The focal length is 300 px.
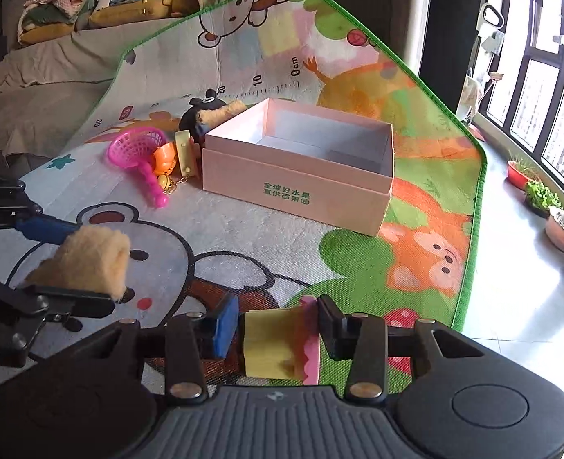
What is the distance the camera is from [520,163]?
188.5 centimetres

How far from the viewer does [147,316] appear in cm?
20.2

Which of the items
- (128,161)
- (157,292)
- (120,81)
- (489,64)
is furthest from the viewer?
(489,64)

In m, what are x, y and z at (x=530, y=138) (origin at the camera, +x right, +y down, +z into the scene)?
(2.388, -0.866, 2.102)

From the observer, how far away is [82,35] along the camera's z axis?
1.119 meters

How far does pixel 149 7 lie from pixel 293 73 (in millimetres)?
1030

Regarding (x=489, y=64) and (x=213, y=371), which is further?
(x=489, y=64)

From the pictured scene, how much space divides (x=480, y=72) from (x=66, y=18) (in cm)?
369.9

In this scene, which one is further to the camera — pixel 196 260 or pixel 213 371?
pixel 196 260

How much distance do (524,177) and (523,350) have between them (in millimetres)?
1585

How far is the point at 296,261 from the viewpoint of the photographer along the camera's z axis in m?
0.268

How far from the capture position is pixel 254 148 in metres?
0.290

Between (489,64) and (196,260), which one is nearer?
(196,260)

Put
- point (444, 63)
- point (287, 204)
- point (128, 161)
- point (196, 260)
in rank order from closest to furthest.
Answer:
point (196, 260) → point (287, 204) → point (128, 161) → point (444, 63)

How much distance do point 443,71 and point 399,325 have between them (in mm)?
1155

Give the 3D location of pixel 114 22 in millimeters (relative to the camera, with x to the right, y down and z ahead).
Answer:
(-825, -1028, 1080)

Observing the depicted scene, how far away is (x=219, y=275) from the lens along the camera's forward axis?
24.4cm

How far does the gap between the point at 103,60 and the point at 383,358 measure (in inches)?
66.97

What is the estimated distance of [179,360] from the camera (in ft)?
0.218

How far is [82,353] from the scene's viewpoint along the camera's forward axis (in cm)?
6.3

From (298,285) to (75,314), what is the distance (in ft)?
0.550

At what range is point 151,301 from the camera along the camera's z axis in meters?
0.214

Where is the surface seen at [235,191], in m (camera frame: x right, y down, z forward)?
(-0.050, -0.041, 0.325)
